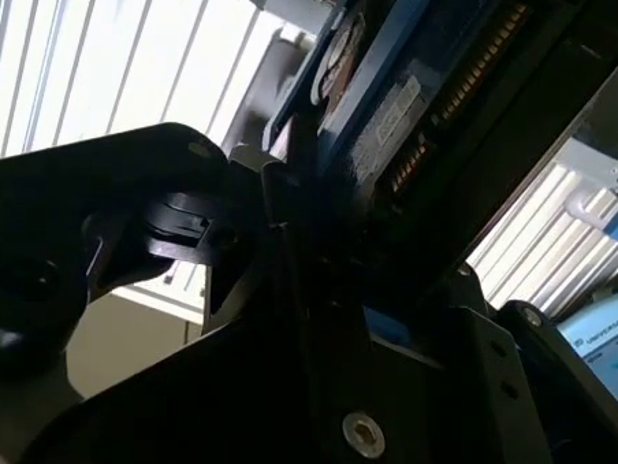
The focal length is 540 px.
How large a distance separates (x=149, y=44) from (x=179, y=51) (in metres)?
0.025

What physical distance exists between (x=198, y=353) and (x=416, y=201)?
49 millimetres

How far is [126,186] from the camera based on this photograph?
0.306ft

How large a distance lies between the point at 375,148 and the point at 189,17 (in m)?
0.361

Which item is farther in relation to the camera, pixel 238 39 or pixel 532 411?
pixel 238 39

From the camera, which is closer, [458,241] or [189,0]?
[458,241]

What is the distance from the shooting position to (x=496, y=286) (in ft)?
1.861

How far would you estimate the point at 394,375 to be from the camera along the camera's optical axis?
0.295 feet

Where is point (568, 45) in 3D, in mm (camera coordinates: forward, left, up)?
(85, -43, 31)

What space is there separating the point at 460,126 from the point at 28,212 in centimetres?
7.2

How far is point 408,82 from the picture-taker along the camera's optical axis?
110 millimetres

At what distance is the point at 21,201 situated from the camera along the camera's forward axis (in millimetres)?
80

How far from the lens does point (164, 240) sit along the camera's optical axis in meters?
0.108

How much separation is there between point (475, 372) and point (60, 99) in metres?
0.471

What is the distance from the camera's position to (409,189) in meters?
0.103

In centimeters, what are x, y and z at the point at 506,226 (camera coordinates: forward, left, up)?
(52.4, -19.3, 0.5)

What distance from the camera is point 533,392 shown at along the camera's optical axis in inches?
4.25

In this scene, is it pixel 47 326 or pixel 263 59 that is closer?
pixel 47 326

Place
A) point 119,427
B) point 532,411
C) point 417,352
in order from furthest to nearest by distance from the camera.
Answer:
1. point 417,352
2. point 532,411
3. point 119,427

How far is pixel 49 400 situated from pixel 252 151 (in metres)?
0.076

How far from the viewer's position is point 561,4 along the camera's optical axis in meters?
0.083

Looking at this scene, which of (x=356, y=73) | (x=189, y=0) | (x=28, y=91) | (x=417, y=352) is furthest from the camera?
(x=28, y=91)

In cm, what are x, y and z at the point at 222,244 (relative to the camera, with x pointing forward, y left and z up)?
(11.3, 1.8, -0.2)
